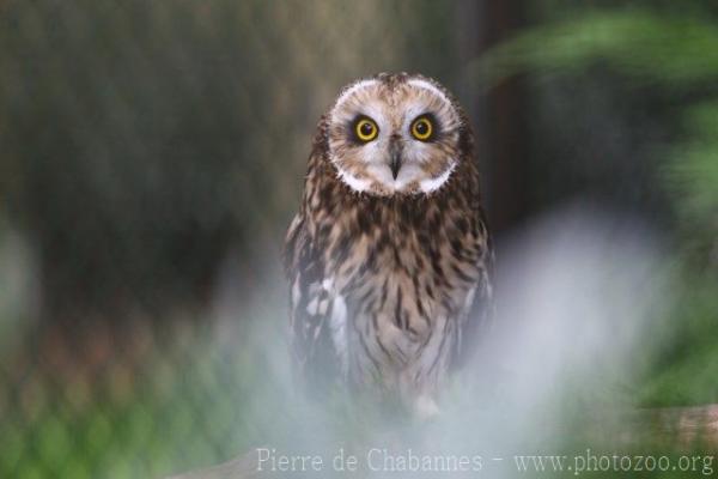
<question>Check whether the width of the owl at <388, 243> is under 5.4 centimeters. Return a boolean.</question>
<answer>false</answer>
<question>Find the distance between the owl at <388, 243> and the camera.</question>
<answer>The camera is separated from the owl at <388, 243> by 110.5 centimeters.</answer>
